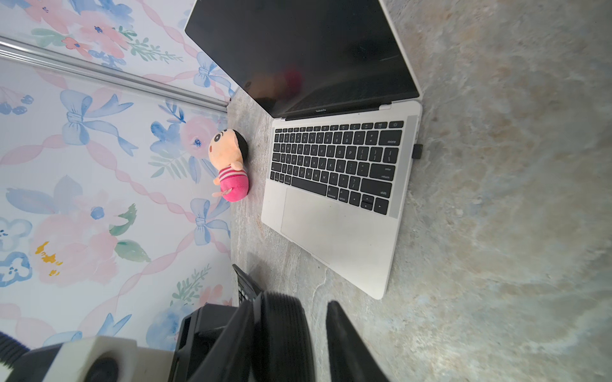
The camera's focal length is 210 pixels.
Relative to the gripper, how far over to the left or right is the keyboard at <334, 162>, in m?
Maybe 0.060 meters to the right.
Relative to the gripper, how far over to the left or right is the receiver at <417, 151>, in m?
Maybe 0.132 meters to the right.
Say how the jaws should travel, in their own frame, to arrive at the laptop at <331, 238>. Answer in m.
It's 0.056 meters to the right, 0.113 meters down and 0.193 meters forward.
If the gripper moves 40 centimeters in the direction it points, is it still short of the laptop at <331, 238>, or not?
No
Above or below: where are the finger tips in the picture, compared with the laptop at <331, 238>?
In the picture, the finger tips are below the laptop at <331, 238>.
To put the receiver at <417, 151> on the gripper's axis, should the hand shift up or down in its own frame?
The gripper should go up.
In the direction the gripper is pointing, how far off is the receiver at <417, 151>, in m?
Around 0.161 meters to go.
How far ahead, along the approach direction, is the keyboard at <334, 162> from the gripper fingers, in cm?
24.1 centimeters more.
